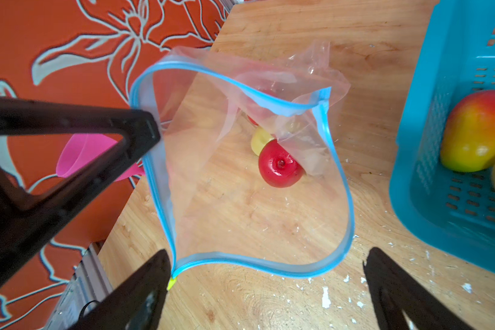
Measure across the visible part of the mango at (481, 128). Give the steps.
True span ~ 7.8 cm
Endpoints: (471, 172), (490, 90)
Apparent span = sqrt((490 - 471)**2 + (172 - 90)**2) = 84 px
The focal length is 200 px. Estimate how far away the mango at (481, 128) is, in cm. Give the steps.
Distance = focal length * true span / apparent span = 200 * 7.8 / 84 = 18.6 cm
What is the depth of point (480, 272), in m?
0.19
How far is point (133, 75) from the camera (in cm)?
50.0
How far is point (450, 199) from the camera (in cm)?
21.8
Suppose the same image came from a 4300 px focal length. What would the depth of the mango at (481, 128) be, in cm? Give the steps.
Distance = focal length * true span / apparent span = 4300 * 7.8 / 84 = 399.3 cm
